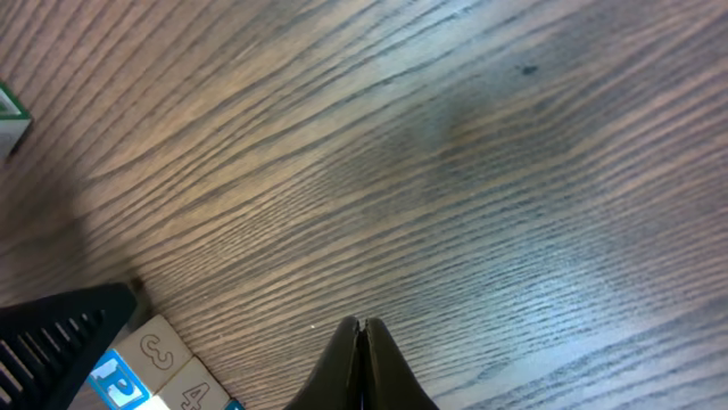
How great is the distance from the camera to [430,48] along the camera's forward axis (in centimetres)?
13.1

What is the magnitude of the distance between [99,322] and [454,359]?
6.55 inches

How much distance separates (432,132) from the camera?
0.14 metres

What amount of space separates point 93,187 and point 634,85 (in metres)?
0.24

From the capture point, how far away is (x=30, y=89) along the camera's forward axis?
0.589 ft

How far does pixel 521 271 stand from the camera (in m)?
0.14

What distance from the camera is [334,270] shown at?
0.16m

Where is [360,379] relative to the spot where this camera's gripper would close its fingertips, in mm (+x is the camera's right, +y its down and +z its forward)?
(0, 1, -20)

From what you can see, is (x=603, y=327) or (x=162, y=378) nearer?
(x=603, y=327)

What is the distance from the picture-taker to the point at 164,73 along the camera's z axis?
0.523 feet

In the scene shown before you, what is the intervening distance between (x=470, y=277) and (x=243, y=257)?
0.10 m

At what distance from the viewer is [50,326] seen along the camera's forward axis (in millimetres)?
159

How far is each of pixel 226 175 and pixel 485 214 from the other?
11.1 centimetres

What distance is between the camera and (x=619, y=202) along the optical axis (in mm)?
129

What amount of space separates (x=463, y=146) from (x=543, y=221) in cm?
4.1

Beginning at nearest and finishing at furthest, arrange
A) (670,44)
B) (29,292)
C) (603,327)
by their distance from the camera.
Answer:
(670,44), (603,327), (29,292)

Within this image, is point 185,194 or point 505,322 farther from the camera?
point 185,194

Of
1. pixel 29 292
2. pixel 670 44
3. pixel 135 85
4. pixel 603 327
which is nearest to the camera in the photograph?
pixel 670 44

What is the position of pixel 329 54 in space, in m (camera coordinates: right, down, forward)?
(-0.012, -0.057, 0.140)

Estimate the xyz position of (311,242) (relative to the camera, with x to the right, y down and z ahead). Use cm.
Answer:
(-2.2, 1.7, 16.3)

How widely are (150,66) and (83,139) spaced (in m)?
0.06

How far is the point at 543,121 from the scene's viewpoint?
12.8 cm

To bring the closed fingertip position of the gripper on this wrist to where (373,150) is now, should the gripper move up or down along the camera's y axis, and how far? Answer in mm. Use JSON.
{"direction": "up", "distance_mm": 55}

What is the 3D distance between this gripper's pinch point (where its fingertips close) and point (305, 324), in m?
0.09

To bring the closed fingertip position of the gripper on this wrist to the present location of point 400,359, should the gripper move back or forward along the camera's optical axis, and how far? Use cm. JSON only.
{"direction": "back", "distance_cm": 2.5}

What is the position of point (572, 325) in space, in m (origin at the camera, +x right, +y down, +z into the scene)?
(0.084, 0.048, 0.145)

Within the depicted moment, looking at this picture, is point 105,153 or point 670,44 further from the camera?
point 105,153
